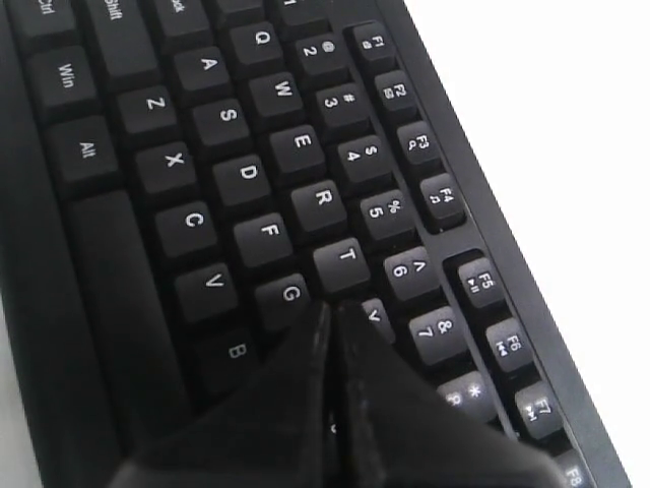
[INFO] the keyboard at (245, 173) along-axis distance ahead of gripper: 40 millimetres
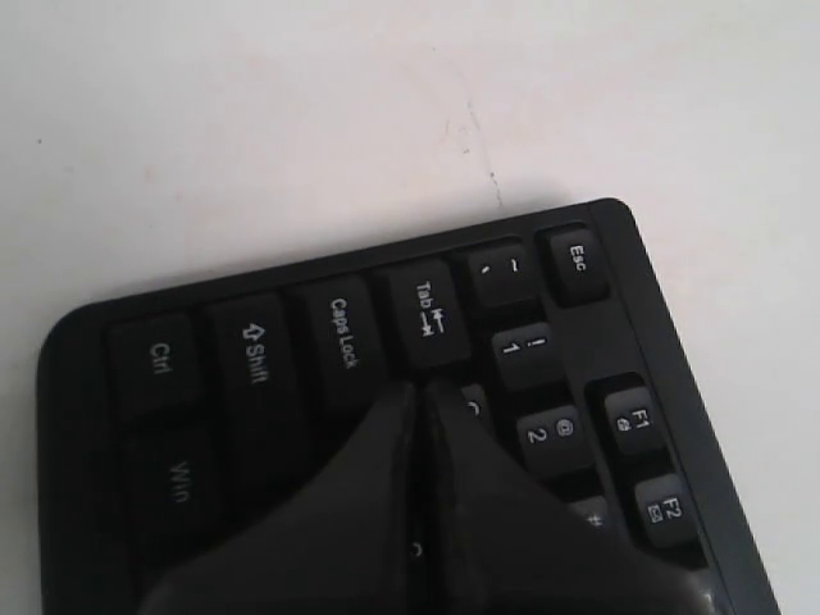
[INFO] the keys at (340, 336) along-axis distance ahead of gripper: 21 millimetres
